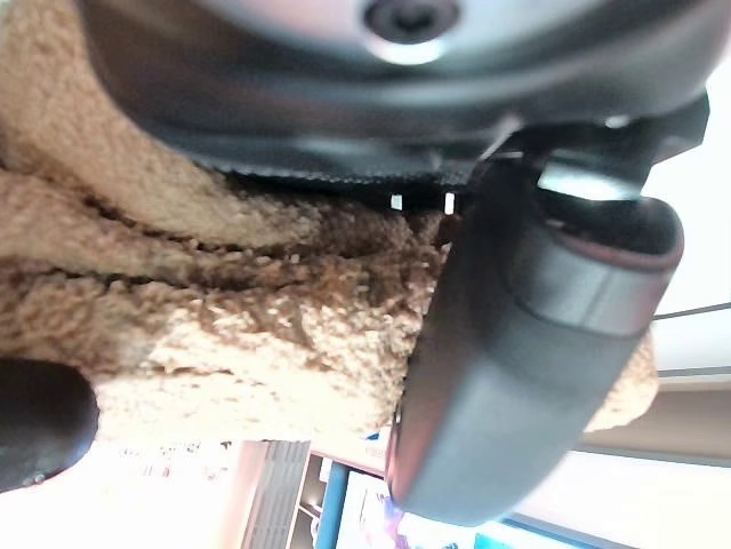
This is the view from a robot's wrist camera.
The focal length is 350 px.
Tell me how far into the scene point <693, 32> sits, measured from the camera.
(A) 21 cm
(B) 4 cm
(C) 13 cm
(D) 7 cm
B
How far off is point <537, 450> from whoever took this picture?
(A) 7 cm
(B) 10 cm
A
camera to point <471, 260> distance pls
(A) 3 cm
(B) 6 cm
B
closer to camera: point <430, 296> or point <268, 79>?
(A) point <268, 79>
(B) point <430, 296>
A
is the camera less than 11 cm away from point <450, 403>
(A) No
(B) Yes
B
